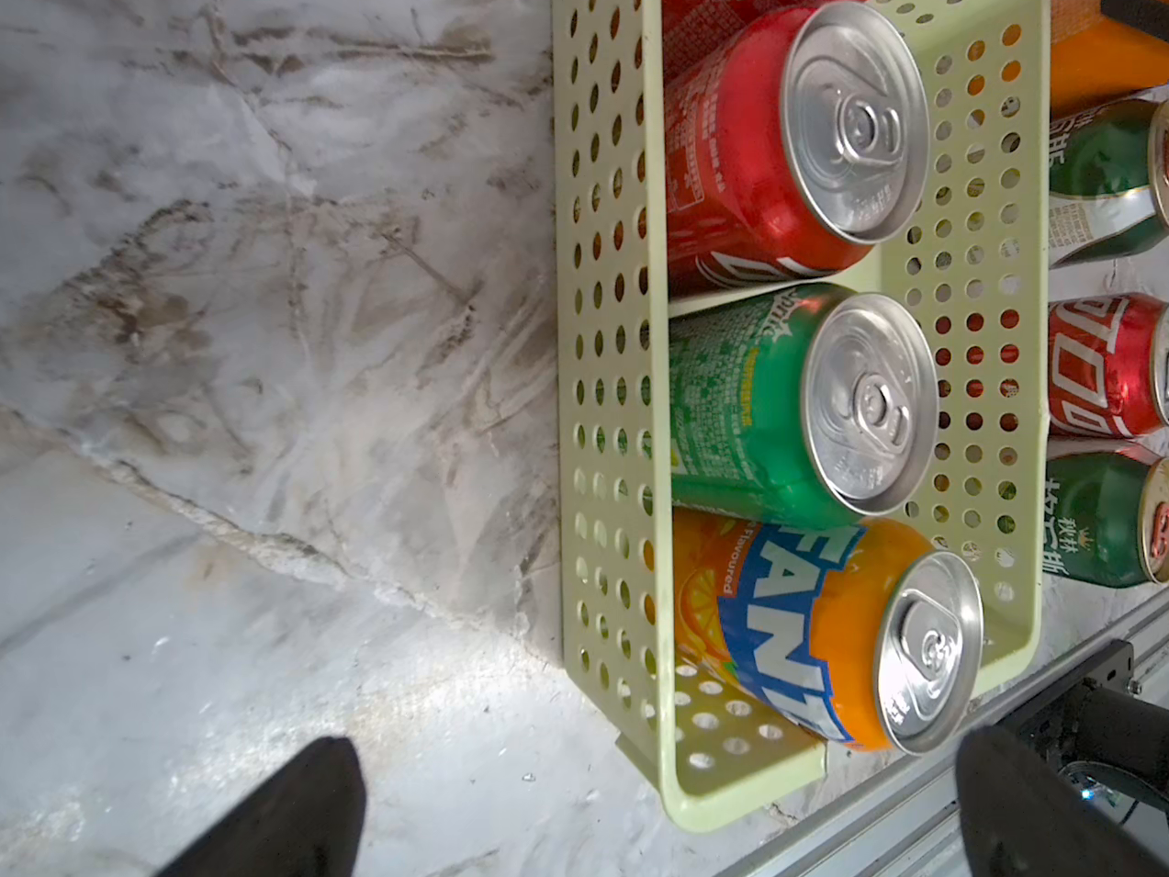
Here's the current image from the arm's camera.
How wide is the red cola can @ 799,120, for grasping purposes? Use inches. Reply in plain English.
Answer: Somewhere near 2.8 inches.
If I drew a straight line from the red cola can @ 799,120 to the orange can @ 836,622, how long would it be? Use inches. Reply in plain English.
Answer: Estimated: 4.8 inches.
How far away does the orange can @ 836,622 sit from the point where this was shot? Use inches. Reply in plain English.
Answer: The depth is 6.6 inches.
